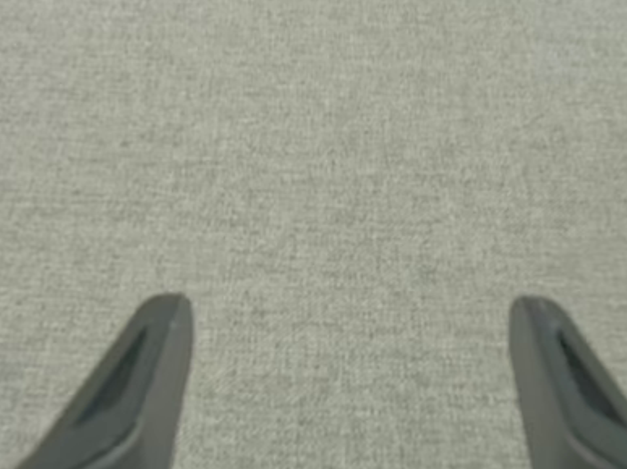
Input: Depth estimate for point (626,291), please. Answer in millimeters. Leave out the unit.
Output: 173
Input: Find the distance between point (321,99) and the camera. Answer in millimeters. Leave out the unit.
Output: 217
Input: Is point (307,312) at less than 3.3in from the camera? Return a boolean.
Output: false
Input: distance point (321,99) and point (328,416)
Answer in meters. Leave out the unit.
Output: 0.098
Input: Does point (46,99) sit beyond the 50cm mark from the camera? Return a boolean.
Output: false
